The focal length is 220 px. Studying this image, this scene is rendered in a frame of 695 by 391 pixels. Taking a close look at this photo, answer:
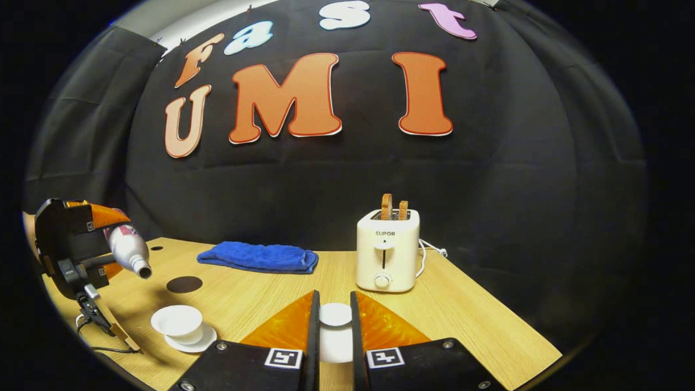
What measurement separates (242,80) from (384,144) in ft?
1.706

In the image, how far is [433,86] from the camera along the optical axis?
0.512 metres

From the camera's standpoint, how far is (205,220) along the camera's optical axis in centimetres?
70.7

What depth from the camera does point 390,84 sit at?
532 millimetres

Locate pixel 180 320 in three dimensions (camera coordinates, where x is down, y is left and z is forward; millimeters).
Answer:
(192, 230, 182)

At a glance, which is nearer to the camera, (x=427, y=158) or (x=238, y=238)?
(x=427, y=158)

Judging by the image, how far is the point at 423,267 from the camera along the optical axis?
0.561m

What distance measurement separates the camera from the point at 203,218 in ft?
2.315

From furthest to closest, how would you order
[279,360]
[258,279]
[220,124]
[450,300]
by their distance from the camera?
[220,124] > [258,279] > [450,300] > [279,360]

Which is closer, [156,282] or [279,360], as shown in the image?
[279,360]

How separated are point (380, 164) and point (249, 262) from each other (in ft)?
1.632

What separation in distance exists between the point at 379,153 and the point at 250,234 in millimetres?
523

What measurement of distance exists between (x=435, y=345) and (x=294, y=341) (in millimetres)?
62

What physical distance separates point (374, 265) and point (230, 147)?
59.7 centimetres

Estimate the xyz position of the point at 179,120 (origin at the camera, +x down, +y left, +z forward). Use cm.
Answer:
(-36.7, 65.2, 62.7)

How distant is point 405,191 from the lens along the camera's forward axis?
60.9 cm

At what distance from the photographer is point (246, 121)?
23.67 inches

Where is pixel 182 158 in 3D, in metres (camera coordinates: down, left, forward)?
(-0.186, 0.629, 0.656)

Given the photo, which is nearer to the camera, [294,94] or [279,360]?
[279,360]

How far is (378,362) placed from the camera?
55mm

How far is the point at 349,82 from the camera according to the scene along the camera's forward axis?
545 millimetres

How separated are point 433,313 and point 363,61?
2.394ft

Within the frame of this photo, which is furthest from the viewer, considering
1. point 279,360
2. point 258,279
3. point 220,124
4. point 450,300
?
point 220,124
